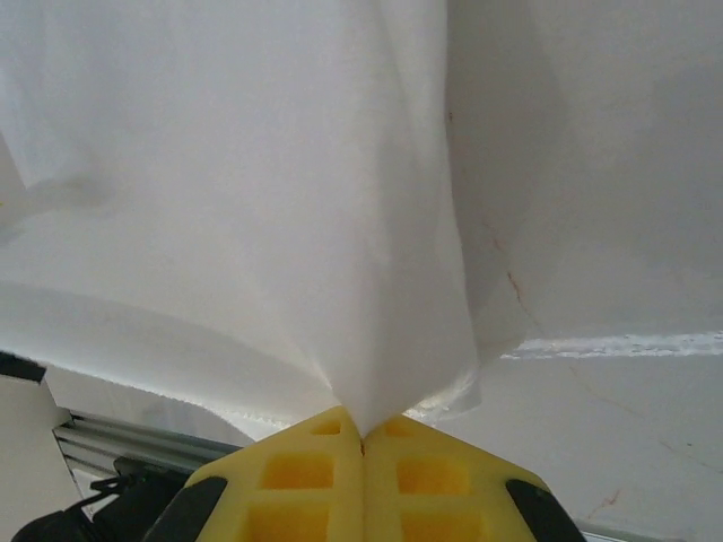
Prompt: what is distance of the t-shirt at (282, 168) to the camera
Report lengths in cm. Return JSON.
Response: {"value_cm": 22.0}

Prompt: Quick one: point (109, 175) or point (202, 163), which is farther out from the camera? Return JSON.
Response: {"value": "point (109, 175)"}

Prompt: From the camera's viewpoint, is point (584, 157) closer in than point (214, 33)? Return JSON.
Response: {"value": true}

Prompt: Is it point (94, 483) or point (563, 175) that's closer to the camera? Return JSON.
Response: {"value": "point (563, 175)"}

